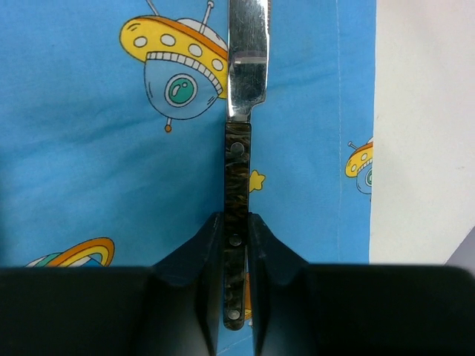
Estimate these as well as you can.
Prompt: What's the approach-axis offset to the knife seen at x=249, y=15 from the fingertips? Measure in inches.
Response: 1.8 in ahead.

